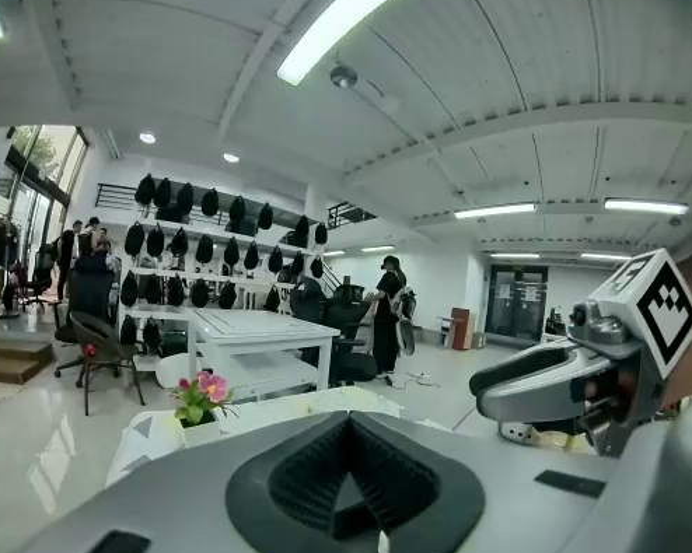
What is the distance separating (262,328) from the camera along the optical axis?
855 mm

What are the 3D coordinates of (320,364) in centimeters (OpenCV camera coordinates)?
(-13.0, 43.7, 98.8)

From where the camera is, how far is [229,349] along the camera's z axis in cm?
62.4

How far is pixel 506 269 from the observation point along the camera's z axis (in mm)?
5008

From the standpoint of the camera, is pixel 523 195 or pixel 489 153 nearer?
pixel 489 153

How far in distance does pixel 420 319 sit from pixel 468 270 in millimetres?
1602

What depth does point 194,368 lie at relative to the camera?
1056mm

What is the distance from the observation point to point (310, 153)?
2.794 m

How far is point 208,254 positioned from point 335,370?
1.449m

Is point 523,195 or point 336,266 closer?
point 523,195

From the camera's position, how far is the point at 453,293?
4.551 meters

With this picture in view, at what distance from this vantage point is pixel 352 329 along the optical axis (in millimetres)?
1909

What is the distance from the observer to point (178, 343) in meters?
1.671

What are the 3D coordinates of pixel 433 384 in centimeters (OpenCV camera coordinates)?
(109.3, 131.1, 229.3)

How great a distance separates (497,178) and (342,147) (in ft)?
7.093

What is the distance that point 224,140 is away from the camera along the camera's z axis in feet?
7.475

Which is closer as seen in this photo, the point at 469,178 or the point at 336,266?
the point at 469,178

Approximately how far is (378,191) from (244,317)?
10.509 ft

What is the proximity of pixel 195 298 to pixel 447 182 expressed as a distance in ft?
11.464

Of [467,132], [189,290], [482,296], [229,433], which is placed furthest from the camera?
[482,296]

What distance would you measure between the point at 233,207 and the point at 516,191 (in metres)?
3.749

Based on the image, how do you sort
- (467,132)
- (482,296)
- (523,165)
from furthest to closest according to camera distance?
1. (482,296)
2. (523,165)
3. (467,132)

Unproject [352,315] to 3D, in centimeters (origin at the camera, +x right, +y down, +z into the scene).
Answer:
(5.9, 36.2, 193.0)
